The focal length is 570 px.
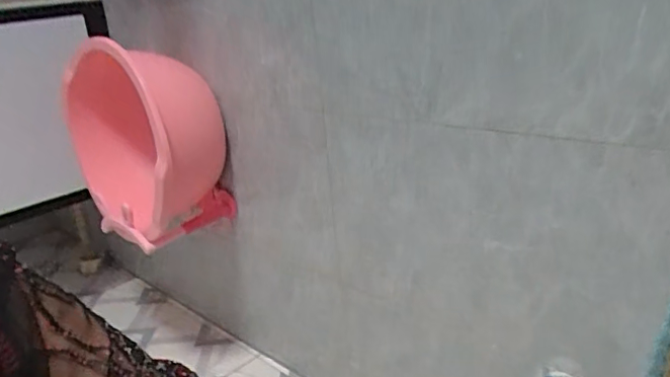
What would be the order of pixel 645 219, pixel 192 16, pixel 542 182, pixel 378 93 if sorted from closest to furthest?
pixel 645 219 < pixel 542 182 < pixel 378 93 < pixel 192 16

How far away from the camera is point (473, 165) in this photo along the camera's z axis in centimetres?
68.4

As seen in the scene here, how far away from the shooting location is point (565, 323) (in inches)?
26.33

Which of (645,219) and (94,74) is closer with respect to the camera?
(645,219)

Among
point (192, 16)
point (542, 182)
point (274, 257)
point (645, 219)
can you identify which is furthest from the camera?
point (274, 257)

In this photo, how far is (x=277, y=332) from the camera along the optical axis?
1.08 metres

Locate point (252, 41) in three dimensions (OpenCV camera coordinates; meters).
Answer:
(-0.125, -0.223, 0.862)

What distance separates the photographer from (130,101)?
3.143 ft

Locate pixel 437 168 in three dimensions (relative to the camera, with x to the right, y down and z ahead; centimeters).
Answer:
(12.7, -2.4, 70.1)

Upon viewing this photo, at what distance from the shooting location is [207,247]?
112.5cm

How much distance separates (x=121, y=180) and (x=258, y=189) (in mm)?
245

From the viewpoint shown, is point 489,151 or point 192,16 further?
point 192,16

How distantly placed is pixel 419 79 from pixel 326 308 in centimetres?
47.5

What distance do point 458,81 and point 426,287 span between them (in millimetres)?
298

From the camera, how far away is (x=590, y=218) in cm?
60.0

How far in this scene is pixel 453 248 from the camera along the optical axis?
739 mm

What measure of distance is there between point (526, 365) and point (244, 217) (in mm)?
545

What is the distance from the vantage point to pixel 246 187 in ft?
3.31

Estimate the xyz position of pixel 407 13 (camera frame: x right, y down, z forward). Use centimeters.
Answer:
(6.9, -16.6, 54.2)

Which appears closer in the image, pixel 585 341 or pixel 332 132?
pixel 585 341

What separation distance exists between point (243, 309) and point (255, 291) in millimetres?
54

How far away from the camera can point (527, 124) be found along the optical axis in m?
0.62

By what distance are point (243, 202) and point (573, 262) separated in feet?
1.94
